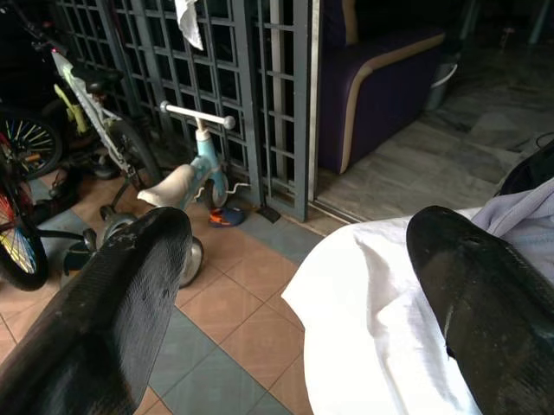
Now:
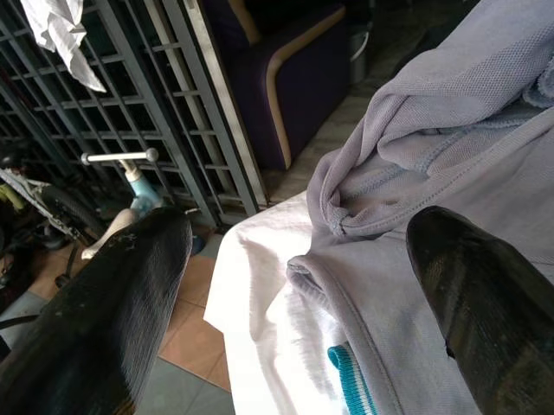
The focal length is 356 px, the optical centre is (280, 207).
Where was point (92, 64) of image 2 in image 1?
[200, 21]
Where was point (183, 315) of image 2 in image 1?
[209, 278]
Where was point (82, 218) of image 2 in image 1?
[144, 160]
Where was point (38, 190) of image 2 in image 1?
[108, 121]
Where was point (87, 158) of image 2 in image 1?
[166, 106]
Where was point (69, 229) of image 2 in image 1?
[127, 166]
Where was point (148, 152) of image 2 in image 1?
[227, 119]
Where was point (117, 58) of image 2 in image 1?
[227, 22]
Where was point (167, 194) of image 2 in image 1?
[223, 161]
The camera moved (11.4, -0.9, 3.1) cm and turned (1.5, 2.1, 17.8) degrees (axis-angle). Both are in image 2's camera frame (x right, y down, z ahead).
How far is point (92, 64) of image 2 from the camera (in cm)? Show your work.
In image 1: (200, 21)
Lens distortion: small
Corrected for the turn = (200, 21) rotated by (-1.5, -2.1, -17.8) degrees = (136, 66)
Parallax in x = 136 - 92 = 44 px
Pixels from centre = 136 - 280 = -144 px
Depth = (focal length * move right - pixels from centre * move ahead) / parallax = (356 * 11.4 - (-144) * 3.1) / 44 = (4058.4 - (-446.4)) / 44 = 4504.8 / 44 = 102.4 cm
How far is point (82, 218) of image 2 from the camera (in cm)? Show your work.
In image 1: (144, 160)
Lens distortion: small
Corrected for the turn = (144, 160) rotated by (-1.5, -2.1, -17.8) degrees = (123, 215)
Parallax in x = 123 - 82 = 41 px
Pixels from centre = 123 - 280 = -157 px
Depth = (focal length * move right - pixels from centre * move ahead) / parallax = (356 * 11.4 - (-157) * 3.1) / 41 = (4058.4 - (-486.7)) / 41 = 4545.1 / 41 = 110.9 cm
